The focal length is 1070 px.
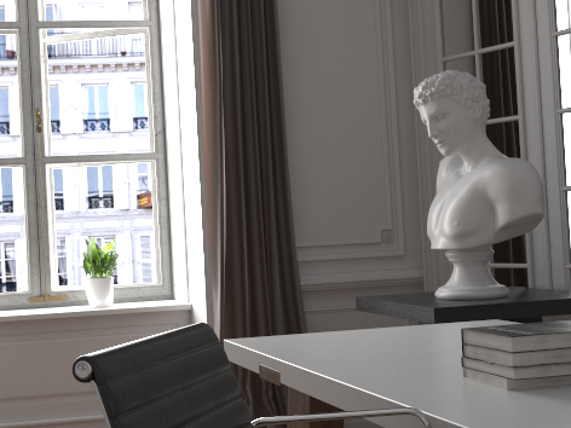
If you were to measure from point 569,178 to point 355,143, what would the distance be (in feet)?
3.78

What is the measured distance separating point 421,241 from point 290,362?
9.56 ft

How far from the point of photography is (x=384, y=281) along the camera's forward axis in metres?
5.47

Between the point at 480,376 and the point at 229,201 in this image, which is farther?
the point at 229,201

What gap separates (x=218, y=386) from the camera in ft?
6.04

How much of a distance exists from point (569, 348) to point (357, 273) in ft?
10.8

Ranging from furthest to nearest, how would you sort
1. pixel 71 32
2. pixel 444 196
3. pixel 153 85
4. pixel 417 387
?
pixel 71 32 > pixel 153 85 > pixel 444 196 > pixel 417 387

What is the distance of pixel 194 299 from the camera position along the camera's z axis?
17.9 feet

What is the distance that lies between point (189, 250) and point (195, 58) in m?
0.99

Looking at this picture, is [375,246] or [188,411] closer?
[188,411]

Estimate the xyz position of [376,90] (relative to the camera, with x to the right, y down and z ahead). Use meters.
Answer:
(0.46, -0.63, 5.53)

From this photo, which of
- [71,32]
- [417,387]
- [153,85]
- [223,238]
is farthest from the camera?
[71,32]

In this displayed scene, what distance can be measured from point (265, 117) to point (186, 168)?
0.56 meters

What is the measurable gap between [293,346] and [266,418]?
1.04m

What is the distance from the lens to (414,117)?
5592mm

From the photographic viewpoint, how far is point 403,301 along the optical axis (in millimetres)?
4356

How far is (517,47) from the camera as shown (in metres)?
4.92

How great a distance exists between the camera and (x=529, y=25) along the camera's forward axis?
4.88m

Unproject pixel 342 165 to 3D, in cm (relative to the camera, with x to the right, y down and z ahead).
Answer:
(28, -25, 546)

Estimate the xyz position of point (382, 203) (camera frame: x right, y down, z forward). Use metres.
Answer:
(0.49, -0.05, 5.53)

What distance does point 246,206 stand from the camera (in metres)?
5.20

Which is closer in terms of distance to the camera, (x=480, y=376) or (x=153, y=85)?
(x=480, y=376)

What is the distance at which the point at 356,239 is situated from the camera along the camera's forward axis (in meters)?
5.48
